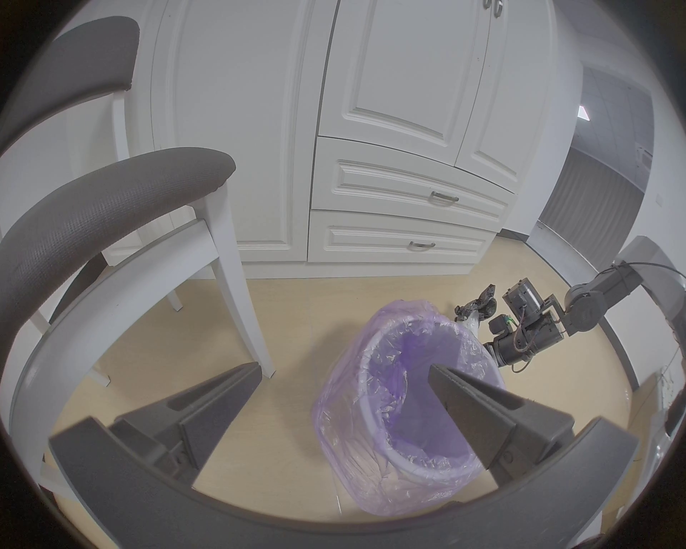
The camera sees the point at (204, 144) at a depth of 300mm.
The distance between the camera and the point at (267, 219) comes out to 465mm.
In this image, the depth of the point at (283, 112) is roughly 302mm.
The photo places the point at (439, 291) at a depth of 712mm.
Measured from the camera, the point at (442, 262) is 727mm away.
